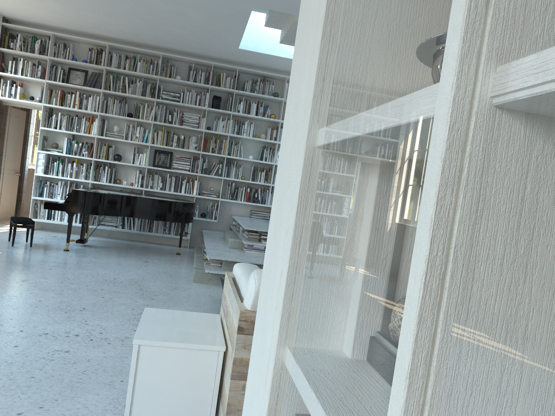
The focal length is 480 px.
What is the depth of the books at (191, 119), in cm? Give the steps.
Opposite edges: (182, 118), (199, 120)
Physical span ≈ 28.1 cm
Apparent span = sqrt((199 - 182)^2 + (120 - 118)^2) = 17 px
Depth = focal length * physical span / apparent span = 480 * 28.1 / 17 = 793.4 cm
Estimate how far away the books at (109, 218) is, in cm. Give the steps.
Opposite edges: (101, 217), (118, 218)
Physical span ≈ 28.7 cm
Apparent span = sqrt((118 - 101)^2 + (218 - 217)^2) = 17 px
Depth = focal length * physical span / apparent span = 480 * 28.7 / 17 = 810.4 cm
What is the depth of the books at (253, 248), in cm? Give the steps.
Opposite edges: (243, 246), (265, 249)
Physical span ≈ 29.3 cm
Apparent span = sqrt((265 - 243)^2 + (249 - 246)^2) = 22 px
Depth = focal length * physical span / apparent span = 480 * 29.3 / 22 = 639.3 cm
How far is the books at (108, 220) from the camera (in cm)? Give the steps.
Opposite edges: (100, 221), (118, 221)
Physical span ≈ 29.3 cm
Apparent span = 118 - 100 = 18 px
Depth = focal length * physical span / apparent span = 480 * 29.3 / 18 = 781.3 cm
